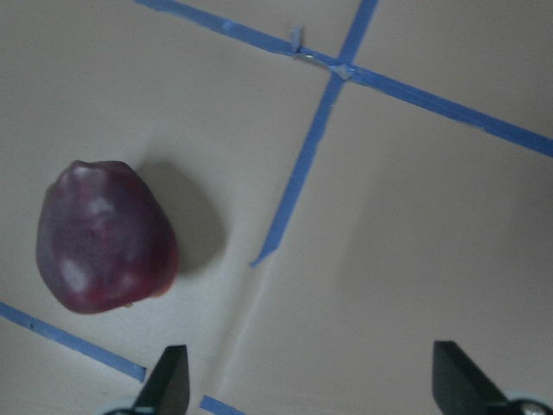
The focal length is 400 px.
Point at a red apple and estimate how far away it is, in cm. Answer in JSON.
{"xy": [108, 250], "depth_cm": 22.3}
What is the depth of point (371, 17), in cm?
24.5
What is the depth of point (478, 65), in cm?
23.9
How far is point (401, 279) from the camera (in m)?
0.251
